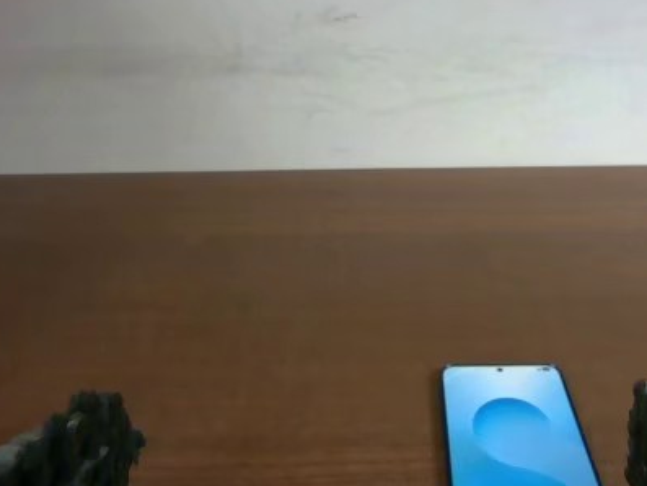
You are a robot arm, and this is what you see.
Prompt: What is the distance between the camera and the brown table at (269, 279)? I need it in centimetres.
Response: 44.3 centimetres.

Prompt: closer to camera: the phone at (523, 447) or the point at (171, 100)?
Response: Going with the phone at (523, 447).

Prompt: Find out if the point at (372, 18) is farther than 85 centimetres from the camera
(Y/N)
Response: N

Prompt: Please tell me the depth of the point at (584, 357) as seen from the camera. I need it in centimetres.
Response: Close to 33.4 centimetres.

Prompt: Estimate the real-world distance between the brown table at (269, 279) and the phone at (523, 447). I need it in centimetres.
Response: Just about 24.0 centimetres.

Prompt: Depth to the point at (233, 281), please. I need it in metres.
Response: Roughly 0.447 metres.

